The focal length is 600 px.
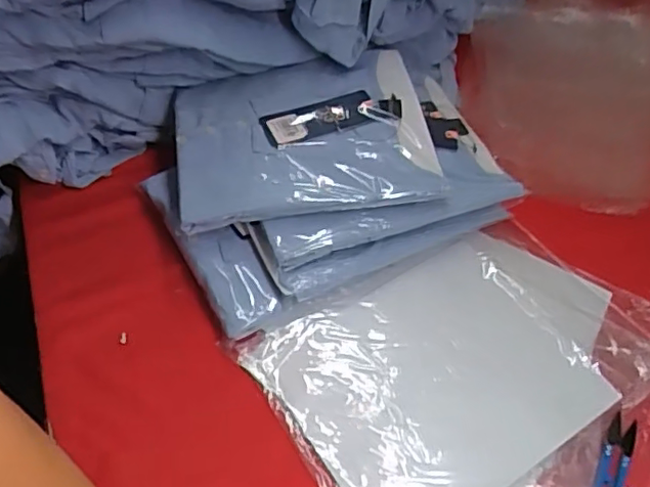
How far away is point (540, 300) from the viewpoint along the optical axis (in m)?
0.622

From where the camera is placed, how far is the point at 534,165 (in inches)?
29.32

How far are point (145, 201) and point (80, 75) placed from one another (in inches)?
5.87

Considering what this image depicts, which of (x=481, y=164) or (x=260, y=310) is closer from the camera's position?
(x=260, y=310)

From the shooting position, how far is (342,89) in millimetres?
656

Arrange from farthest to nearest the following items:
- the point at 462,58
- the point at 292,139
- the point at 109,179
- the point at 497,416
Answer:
the point at 462,58 → the point at 109,179 → the point at 292,139 → the point at 497,416

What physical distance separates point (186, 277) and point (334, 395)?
0.618 feet

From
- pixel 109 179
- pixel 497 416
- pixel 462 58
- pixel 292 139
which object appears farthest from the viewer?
pixel 462 58

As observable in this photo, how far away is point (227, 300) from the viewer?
578 millimetres

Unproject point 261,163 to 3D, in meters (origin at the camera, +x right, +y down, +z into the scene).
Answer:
(-0.063, -0.079, 0.585)

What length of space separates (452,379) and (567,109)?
0.447 meters

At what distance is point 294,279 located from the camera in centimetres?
56.4

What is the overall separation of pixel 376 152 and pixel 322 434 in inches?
10.64

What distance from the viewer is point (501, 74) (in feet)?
2.771

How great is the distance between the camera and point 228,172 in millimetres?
583

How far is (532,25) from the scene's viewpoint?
0.893 meters

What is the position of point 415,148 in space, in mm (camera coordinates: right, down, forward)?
(89, -94, 601)

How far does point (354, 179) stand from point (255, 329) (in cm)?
17.2

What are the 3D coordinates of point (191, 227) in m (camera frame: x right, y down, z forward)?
(-0.126, -0.015, 0.558)

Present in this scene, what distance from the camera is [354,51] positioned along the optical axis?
2.143 ft

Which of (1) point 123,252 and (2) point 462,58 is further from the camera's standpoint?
(2) point 462,58

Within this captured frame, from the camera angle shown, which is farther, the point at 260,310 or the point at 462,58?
the point at 462,58

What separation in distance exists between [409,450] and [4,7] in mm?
528
